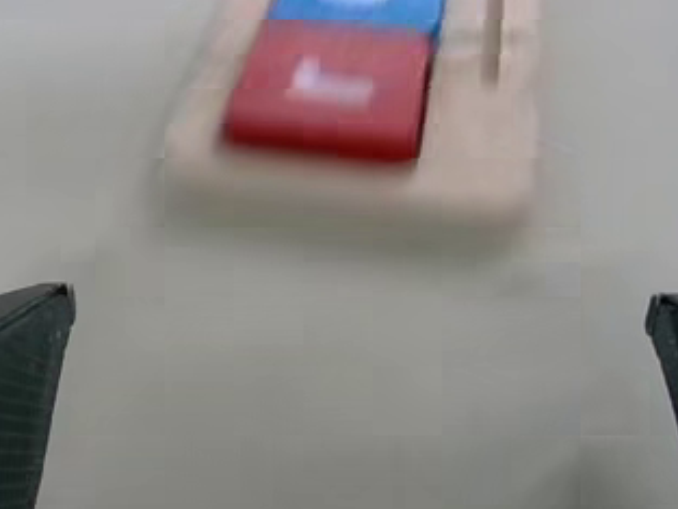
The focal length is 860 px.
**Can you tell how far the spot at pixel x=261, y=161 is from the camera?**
13.3 centimetres

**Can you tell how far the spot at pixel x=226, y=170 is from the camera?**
13.3 centimetres

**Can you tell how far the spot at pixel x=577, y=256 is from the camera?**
13.7 centimetres

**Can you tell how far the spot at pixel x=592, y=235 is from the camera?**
14.1 centimetres

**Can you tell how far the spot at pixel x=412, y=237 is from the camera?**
13.9 centimetres

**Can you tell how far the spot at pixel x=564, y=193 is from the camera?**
14.9 centimetres

